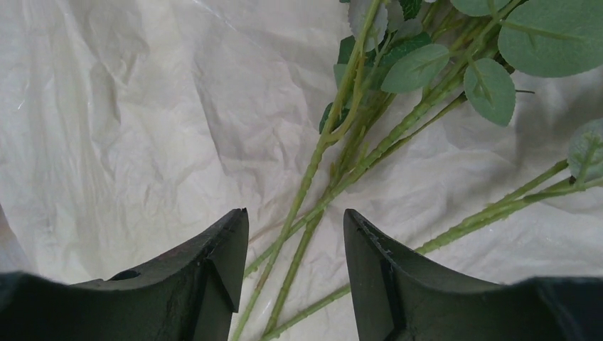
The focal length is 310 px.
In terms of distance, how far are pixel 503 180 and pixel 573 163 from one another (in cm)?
4.0

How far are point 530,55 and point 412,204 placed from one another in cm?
10.2

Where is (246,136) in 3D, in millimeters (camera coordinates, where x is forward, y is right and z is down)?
(208, -37, -24)

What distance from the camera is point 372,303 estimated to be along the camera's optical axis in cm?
9.1

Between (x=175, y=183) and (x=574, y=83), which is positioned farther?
(x=175, y=183)

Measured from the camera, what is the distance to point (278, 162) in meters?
0.210

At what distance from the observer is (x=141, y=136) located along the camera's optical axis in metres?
0.215

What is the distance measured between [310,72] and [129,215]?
0.175m

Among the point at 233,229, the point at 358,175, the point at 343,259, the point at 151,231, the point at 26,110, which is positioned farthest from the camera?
the point at 26,110

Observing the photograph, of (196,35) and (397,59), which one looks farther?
(196,35)

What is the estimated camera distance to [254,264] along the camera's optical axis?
0.235 metres

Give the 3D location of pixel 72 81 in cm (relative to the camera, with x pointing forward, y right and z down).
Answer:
(21.1, -15.9, -6.4)

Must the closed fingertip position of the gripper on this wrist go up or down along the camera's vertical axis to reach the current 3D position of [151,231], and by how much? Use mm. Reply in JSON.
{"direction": "down", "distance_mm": 27}

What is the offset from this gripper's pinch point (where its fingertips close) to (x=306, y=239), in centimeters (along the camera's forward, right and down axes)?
(7.1, 0.7, 2.8)

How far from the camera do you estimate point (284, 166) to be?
0.210 m

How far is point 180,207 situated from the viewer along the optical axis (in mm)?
230

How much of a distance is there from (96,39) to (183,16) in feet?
0.190

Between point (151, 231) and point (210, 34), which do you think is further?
point (151, 231)

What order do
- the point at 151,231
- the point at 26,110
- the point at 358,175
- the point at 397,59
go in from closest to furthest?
the point at 397,59 < the point at 358,175 < the point at 151,231 < the point at 26,110

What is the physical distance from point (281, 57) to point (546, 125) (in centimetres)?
15.9

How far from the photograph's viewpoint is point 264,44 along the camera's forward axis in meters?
0.198

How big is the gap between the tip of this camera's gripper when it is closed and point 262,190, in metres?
0.072

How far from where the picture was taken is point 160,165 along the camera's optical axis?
0.221 metres

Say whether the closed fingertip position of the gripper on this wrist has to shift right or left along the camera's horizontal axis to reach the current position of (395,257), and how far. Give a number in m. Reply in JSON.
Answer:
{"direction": "right", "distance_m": 0.031}

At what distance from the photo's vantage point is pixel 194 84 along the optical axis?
203 mm

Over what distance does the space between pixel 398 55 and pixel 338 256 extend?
0.139 m

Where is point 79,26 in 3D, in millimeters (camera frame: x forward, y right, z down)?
(190, -139, -92)
